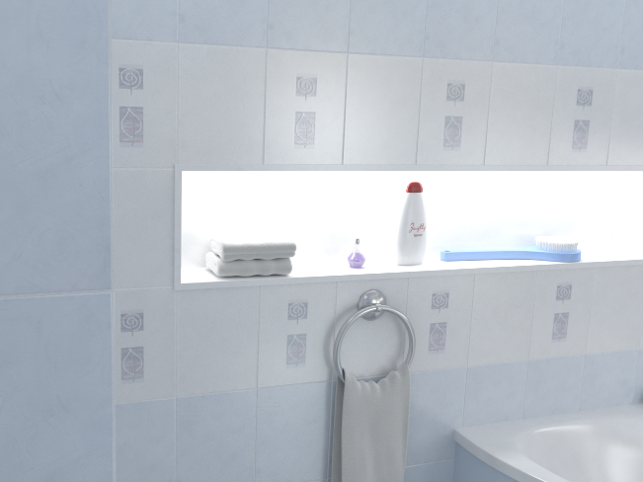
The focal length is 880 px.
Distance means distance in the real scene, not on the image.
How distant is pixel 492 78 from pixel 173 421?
1.45 meters

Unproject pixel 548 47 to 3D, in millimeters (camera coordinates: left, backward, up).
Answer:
(-729, -2870, 618)

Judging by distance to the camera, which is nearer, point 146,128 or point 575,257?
point 146,128

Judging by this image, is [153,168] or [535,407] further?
[535,407]

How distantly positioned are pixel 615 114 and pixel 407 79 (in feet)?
2.71

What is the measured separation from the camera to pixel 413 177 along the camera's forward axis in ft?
9.72

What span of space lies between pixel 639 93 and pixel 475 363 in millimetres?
1086

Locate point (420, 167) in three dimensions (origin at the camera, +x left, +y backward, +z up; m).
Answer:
(-0.31, -2.74, 0.23)

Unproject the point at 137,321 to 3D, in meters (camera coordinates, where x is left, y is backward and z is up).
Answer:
(0.52, -2.45, -0.23)

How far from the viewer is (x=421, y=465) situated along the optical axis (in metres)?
2.95

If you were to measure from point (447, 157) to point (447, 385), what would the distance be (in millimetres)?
764

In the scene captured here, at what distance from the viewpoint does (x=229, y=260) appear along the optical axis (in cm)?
256

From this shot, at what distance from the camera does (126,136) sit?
2.35m

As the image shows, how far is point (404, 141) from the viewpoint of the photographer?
2.71 meters

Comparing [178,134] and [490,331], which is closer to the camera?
[178,134]

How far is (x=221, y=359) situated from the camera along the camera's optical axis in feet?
8.43

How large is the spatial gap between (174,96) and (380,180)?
0.82 m

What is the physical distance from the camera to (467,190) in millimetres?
3063

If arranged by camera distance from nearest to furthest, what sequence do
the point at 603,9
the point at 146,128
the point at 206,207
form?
1. the point at 146,128
2. the point at 206,207
3. the point at 603,9

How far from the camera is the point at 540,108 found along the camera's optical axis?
2.90 m

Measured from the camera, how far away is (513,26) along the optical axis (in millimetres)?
2798

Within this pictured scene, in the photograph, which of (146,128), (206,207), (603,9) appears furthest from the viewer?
(603,9)

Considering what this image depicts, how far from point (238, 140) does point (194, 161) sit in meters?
0.14
